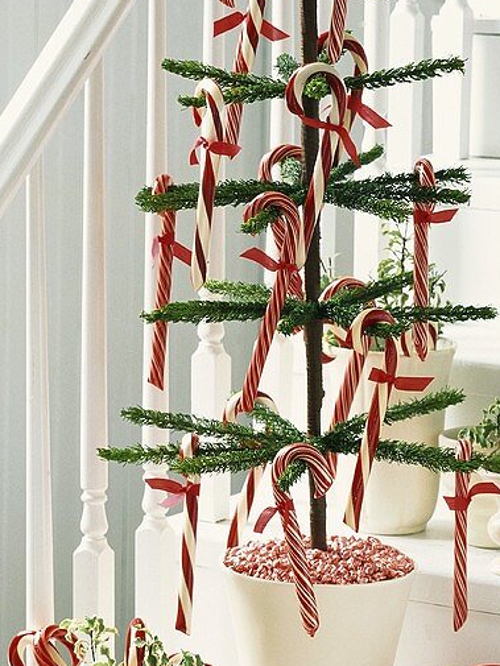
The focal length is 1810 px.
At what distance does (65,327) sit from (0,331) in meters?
0.27

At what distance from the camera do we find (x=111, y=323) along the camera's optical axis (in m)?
4.20

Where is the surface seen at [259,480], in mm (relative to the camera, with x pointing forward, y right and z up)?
(2307, 12, -188)

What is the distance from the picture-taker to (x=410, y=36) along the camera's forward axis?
8.40 feet

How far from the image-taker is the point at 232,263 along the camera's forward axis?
177 inches

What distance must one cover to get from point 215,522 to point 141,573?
14 cm

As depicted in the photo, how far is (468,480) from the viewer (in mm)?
2229

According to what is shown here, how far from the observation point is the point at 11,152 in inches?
86.5

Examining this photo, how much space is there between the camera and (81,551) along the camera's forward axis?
229cm

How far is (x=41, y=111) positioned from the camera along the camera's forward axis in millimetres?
2203

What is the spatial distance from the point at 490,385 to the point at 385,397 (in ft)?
1.24

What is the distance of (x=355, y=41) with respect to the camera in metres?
2.15

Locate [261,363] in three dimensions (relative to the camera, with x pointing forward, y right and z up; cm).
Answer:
(204, 1, -3)

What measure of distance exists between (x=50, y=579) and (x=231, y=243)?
1969 millimetres

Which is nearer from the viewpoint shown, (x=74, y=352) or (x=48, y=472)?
(x=48, y=472)

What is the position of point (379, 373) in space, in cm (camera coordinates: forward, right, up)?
(206, 15, -5)

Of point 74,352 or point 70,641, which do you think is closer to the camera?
point 70,641

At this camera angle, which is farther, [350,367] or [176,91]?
[176,91]

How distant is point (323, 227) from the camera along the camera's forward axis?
8.23 ft

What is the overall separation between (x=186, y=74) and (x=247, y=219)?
18 centimetres

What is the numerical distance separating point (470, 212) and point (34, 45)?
5.21 feet
